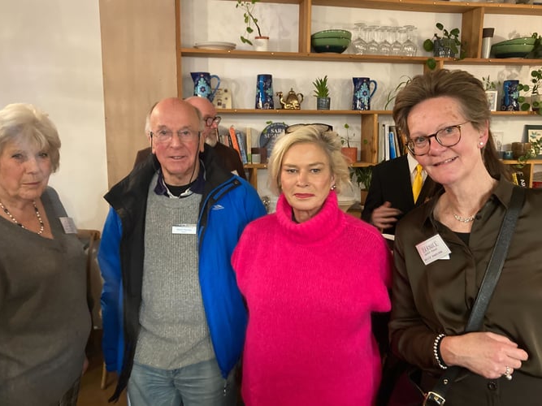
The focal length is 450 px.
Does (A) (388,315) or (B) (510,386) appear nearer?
(B) (510,386)

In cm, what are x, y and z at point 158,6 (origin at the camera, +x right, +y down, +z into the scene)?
(-87, -151, 347)

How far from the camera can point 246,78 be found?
3907mm

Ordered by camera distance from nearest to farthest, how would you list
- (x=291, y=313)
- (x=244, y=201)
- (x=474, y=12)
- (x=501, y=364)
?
(x=501, y=364) < (x=291, y=313) < (x=244, y=201) < (x=474, y=12)

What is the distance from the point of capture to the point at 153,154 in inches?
69.8

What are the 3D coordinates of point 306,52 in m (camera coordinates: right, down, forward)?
(0.29, -1.23, 3.67)

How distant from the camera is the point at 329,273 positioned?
144 centimetres

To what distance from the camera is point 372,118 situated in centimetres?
388

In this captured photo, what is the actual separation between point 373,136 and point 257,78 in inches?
43.7

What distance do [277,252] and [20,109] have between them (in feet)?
3.16

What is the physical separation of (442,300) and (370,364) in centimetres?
37

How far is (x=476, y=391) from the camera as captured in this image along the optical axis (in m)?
1.24

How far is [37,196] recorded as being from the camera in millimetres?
1503

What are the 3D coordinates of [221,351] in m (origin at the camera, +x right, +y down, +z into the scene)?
(-0.18, 0.53, 1.62)

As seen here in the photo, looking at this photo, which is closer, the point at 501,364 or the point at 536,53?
the point at 501,364

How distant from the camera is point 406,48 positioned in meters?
3.89

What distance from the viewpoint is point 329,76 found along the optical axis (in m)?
4.01

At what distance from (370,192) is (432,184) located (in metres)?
0.72

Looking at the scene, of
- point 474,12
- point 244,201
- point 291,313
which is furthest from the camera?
point 474,12

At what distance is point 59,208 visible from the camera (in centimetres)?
167

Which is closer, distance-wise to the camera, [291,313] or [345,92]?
[291,313]

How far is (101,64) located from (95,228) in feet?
4.34

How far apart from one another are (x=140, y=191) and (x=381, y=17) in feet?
10.4
